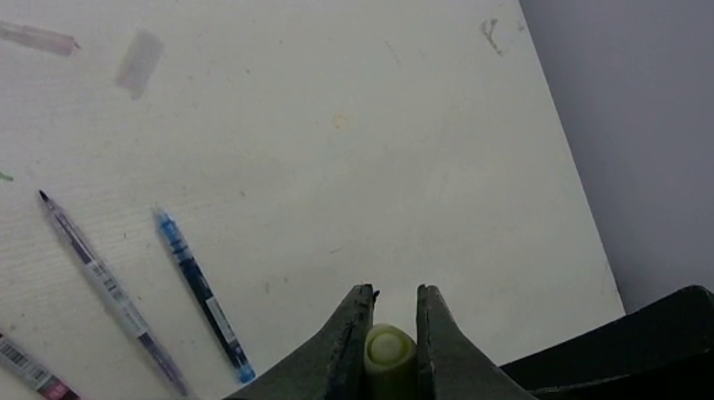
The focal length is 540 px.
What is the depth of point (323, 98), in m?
0.436
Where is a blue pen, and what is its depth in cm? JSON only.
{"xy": [182, 257], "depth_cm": 32.6}
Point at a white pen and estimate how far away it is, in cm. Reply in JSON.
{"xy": [118, 302], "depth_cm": 29.4}
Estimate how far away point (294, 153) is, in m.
0.405
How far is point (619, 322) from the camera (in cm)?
16.2
